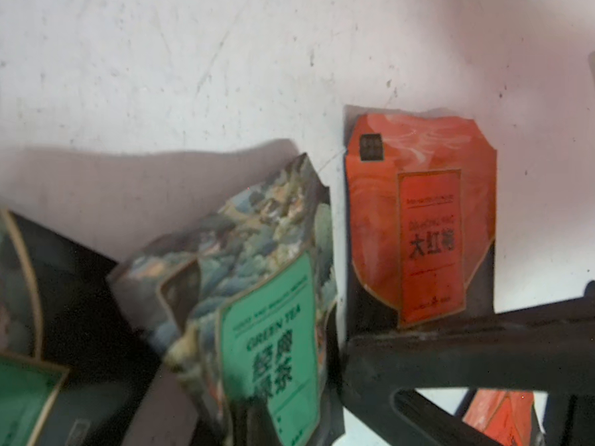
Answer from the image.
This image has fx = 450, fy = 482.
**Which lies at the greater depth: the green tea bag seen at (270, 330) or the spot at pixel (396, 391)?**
The spot at pixel (396, 391)

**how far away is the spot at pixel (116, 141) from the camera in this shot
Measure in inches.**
3 in

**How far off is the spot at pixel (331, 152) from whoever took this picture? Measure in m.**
0.14 m

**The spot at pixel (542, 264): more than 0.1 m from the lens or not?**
Yes

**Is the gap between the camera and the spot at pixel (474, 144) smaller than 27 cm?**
Yes

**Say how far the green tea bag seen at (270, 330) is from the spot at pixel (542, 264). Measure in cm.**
20 cm

